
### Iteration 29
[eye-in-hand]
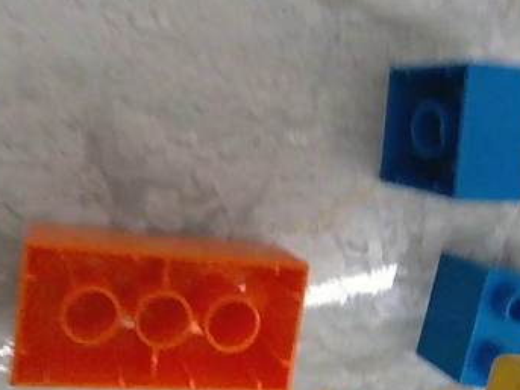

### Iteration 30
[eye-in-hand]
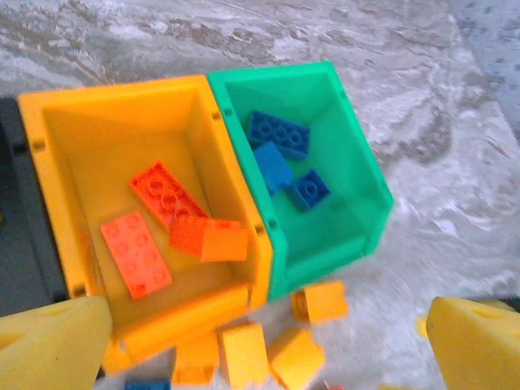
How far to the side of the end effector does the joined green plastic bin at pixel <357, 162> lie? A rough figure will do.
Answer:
The lateral shift required before the jaws line up with the joined green plastic bin at pixel <357, 162> is 8 centimeters to the right.
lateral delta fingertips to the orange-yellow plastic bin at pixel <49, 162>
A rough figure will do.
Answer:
The lateral offset of the orange-yellow plastic bin at pixel <49, 162> from the gripper fingertips is 13 centimeters to the left.
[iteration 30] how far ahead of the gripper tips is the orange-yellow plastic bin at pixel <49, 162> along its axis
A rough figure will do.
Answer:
Along the gripper's pointing direction, the orange-yellow plastic bin at pixel <49, 162> lies ahead of the fingertips by 10 centimeters.
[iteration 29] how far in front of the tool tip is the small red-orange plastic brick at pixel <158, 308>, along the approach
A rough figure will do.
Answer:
Measured along the approach axis, the fingertips are short of the small red-orange plastic brick at pixel <158, 308> by 4 centimeters.
